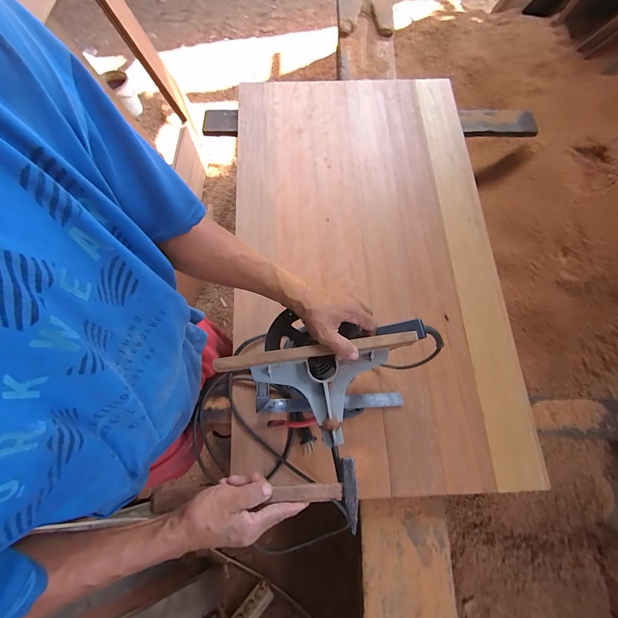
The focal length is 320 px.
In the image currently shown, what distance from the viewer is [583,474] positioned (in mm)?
831

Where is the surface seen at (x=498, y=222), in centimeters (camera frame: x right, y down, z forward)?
(55.4, -25.2, 93.7)

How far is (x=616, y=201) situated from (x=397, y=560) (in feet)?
3.25

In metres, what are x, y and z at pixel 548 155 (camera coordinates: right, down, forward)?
(0.711, -0.456, 0.949)

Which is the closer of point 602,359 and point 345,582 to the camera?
point 602,359

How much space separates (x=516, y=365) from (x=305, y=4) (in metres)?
2.65

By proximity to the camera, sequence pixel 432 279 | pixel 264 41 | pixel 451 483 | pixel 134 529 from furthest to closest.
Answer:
pixel 264 41 → pixel 432 279 → pixel 451 483 → pixel 134 529

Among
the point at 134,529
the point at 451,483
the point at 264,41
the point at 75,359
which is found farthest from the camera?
the point at 264,41

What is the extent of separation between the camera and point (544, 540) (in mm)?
842

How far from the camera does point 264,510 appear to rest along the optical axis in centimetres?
42.6

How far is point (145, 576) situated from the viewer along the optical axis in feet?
3.26

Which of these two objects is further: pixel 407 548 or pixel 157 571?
pixel 157 571

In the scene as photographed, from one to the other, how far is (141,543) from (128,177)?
393mm

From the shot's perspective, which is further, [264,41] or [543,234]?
[264,41]

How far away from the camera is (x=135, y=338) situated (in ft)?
1.08

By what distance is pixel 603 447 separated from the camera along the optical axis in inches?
32.47

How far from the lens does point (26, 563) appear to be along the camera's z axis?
31.4 cm

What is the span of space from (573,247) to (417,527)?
2.601ft

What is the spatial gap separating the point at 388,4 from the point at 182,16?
5.336 ft

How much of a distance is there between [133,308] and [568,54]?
156.8 centimetres

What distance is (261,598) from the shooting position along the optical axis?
3.519ft

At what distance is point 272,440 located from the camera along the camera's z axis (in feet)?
2.16

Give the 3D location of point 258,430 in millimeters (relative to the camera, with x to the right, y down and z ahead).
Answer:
(-103, 249, 664)
